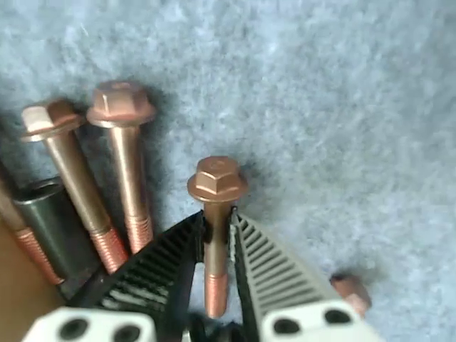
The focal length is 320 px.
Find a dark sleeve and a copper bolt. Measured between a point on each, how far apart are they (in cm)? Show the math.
Dark sleeve: pixel (50, 221), depth ≈ 11.7 cm
Copper bolt: pixel (217, 182), depth ≈ 10.2 cm
Offset across the image ≈ 6.3 cm
Depth offset = 11.7 - 10.2 = 1.5 cm
Straight-line distance = sqrt(offset across the image^2 + depth offset^2) = sqrt(6.3^2 + 1.5^2) = 6.5 cm
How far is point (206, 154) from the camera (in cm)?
11.5
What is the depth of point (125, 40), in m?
0.10
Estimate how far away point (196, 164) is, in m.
0.12
